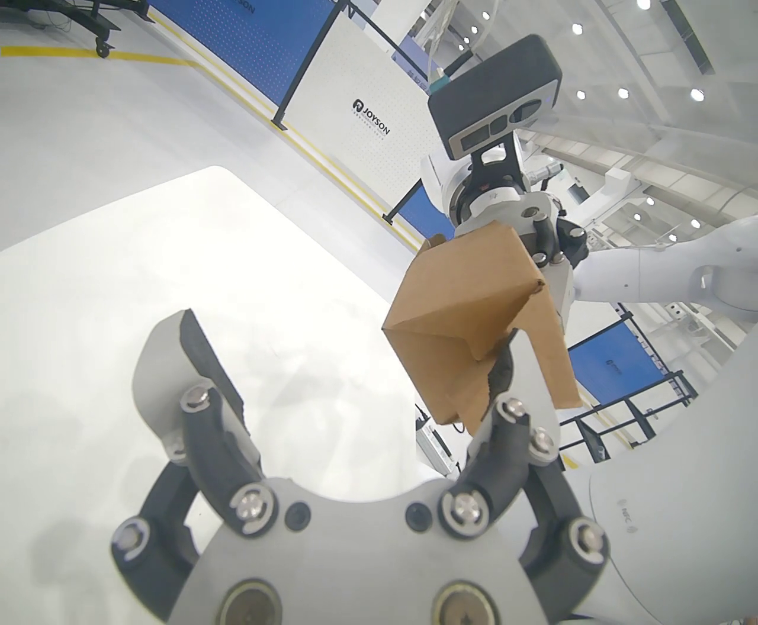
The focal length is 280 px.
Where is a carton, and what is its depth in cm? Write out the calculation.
Pixel: (468, 308)
Opposite edges: (403, 366), (554, 307)
Span in pixels = √((554 − 403)² + (366 − 307)²) = 162 px
Physical span ≈ 8.1 cm
Distance from the camera = focal length × physical span / span in pixels = 280 × 8.1 / 162 = 14.0 cm
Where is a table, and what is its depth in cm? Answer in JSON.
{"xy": [119, 284], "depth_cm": 31.7}
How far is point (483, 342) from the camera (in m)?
0.14
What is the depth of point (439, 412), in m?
0.18
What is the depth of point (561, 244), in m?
0.18
